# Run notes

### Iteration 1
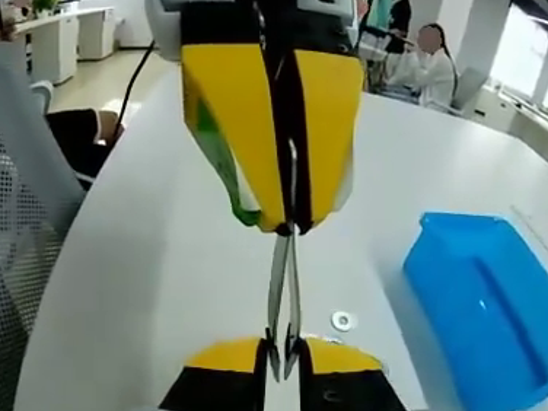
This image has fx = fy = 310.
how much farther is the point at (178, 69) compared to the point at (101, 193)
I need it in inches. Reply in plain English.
Estimated 13.7 inches.


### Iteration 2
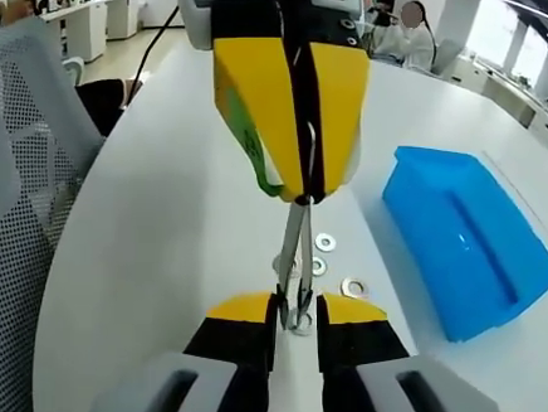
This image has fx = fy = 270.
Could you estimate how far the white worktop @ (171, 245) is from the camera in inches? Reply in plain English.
The white worktop @ (171, 245) sits about 6.8 inches away.

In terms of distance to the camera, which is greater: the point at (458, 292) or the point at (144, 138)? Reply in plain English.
The more distant is the point at (144, 138).

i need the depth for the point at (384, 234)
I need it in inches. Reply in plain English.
I'd say 8.1 inches.


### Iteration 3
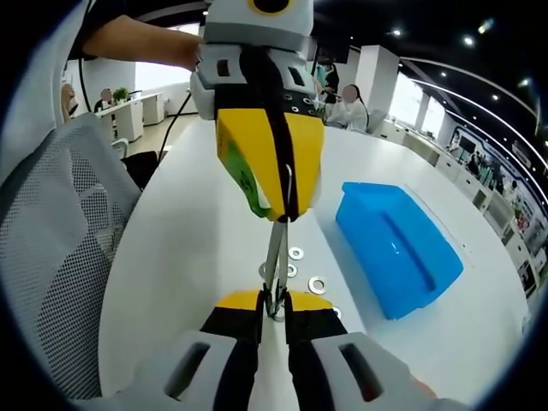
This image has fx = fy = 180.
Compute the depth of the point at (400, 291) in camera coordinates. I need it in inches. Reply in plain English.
4.7 inches, roughly.

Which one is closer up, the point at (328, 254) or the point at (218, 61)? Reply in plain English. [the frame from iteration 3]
The point at (218, 61) is closer to the camera.

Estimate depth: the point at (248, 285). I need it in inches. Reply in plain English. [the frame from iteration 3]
I'd estimate 5.9 inches.

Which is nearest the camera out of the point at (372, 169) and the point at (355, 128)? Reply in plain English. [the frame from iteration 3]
I'd say the point at (372, 169).

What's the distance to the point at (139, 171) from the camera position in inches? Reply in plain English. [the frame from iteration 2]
Approximately 8.4 inches.

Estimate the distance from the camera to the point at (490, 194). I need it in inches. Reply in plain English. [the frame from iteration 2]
Estimated at 8.1 inches.

